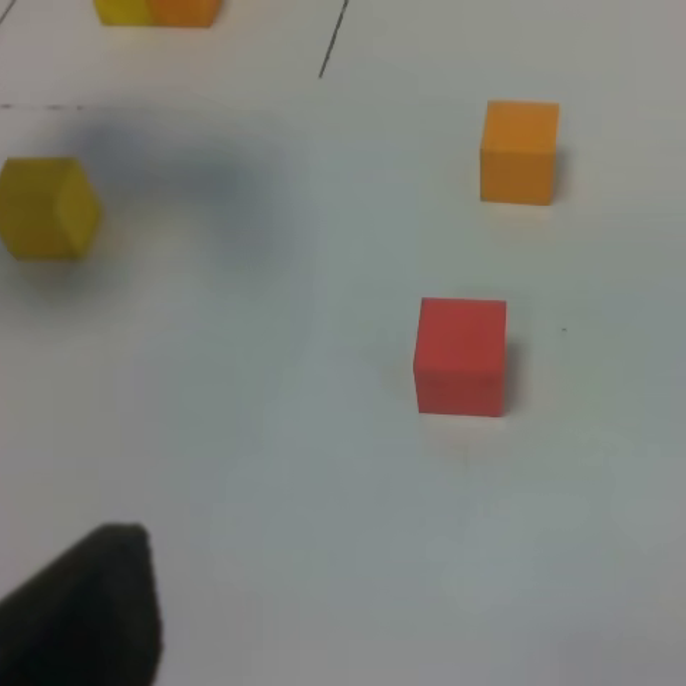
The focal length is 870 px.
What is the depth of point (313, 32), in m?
0.612
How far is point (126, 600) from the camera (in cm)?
10.8
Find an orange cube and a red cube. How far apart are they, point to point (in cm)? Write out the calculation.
Orange cube: pixel (519, 150), depth ≈ 46.7 cm
Red cube: pixel (460, 359), depth ≈ 38.6 cm
Offset across the image ≈ 11.6 cm
Depth offset = 46.7 - 38.6 = 8.1 cm
Total distance = √(offset across the image² + depth offset²) = √(11.6² + 8.1²) = 14.1 cm
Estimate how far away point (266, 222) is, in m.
0.497
